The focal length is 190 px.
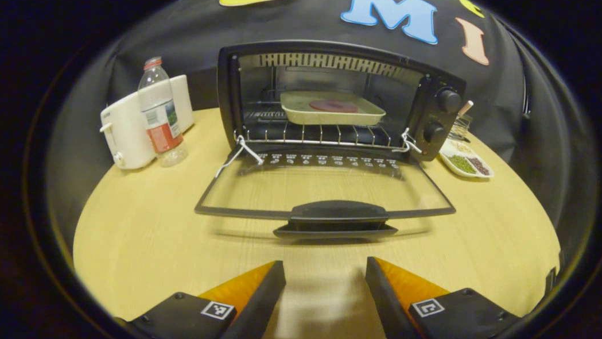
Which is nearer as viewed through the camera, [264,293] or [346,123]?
[264,293]

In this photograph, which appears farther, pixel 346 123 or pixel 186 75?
pixel 186 75

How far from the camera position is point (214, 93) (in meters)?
0.517

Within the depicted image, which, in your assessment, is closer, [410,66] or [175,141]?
[410,66]

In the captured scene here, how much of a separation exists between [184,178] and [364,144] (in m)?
0.297

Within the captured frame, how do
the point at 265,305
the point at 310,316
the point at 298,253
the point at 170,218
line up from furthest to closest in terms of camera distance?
1. the point at 170,218
2. the point at 298,253
3. the point at 310,316
4. the point at 265,305

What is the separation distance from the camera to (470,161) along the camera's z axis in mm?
277

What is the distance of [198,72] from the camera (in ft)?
1.479

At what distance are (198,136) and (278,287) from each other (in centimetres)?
42.0

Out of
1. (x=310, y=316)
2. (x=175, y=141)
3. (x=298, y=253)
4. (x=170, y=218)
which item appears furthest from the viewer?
(x=175, y=141)

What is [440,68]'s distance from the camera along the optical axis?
6.09 inches

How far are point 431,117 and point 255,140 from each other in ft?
0.854

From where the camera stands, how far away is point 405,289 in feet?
0.240

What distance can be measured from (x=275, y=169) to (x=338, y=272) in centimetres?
17.7

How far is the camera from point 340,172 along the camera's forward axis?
0.845 ft

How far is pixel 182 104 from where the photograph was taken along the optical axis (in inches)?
13.82

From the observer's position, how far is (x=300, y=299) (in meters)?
0.117

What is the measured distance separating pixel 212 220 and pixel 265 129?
6.35 inches

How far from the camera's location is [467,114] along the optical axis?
0.372 m

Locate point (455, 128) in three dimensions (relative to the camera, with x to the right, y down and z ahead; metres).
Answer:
(0.472, -0.162, 0.407)

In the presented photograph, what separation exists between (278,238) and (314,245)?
39 millimetres

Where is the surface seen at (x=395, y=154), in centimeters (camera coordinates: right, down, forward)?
(14.3, -2.8, 25.4)
